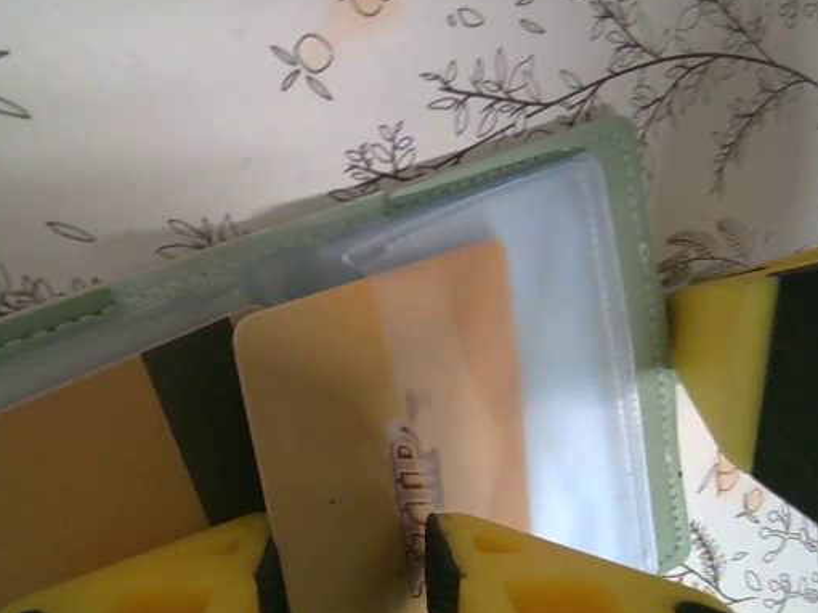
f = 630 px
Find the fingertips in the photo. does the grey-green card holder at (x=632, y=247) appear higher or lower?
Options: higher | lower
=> higher
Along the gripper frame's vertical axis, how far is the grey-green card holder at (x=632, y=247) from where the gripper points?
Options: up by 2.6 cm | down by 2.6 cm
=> up by 2.6 cm
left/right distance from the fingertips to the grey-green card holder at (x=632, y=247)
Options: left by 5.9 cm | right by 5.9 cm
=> right by 5.9 cm
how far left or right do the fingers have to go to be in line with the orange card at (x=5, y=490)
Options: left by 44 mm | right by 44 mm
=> left by 44 mm
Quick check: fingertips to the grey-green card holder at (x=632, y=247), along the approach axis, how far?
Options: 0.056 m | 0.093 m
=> 0.056 m
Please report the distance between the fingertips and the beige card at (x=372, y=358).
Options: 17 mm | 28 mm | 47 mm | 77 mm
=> 28 mm
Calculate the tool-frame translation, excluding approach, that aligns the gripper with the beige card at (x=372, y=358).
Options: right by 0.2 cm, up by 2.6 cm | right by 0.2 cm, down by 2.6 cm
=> right by 0.2 cm, up by 2.6 cm
